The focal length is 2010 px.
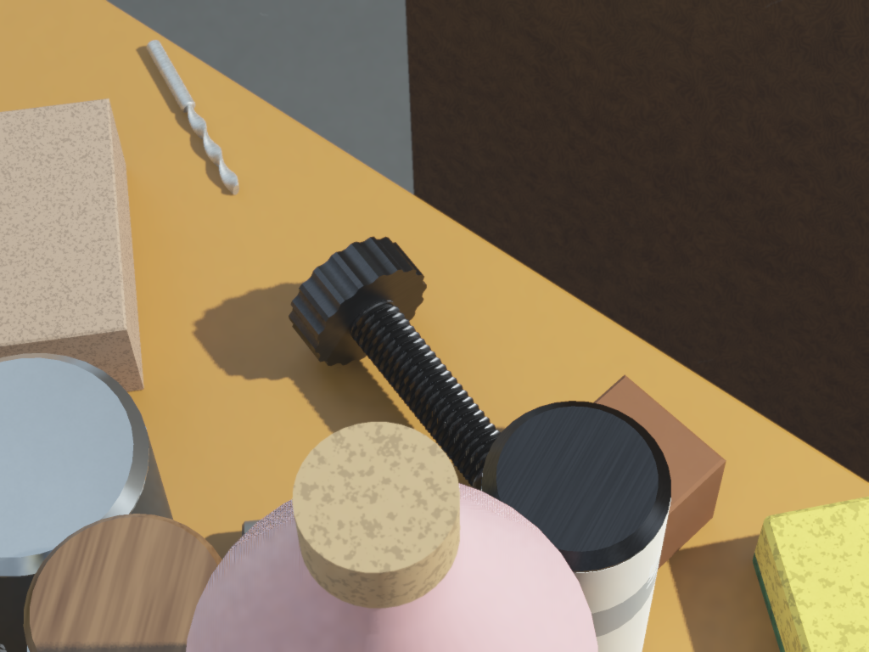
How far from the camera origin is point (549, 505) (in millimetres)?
554

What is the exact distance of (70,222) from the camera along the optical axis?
71.4cm

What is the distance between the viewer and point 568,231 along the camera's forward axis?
1.450 m

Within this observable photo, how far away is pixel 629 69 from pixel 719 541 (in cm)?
60.7

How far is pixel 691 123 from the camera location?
1.252 m

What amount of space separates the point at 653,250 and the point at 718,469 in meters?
0.741

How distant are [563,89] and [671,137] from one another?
0.279 feet

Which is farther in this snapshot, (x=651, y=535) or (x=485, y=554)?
(x=651, y=535)

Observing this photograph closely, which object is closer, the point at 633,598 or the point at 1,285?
the point at 633,598

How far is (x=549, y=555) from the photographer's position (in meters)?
0.429

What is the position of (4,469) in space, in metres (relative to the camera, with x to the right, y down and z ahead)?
(-0.126, 0.042, 0.590)

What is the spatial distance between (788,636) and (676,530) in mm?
50

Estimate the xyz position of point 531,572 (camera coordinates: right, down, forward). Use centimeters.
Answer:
(2.0, 5.0, 41.0)

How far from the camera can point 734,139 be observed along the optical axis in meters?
1.235

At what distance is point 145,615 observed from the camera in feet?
1.767

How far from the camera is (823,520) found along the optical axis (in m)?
0.661

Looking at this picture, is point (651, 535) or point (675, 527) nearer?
point (651, 535)
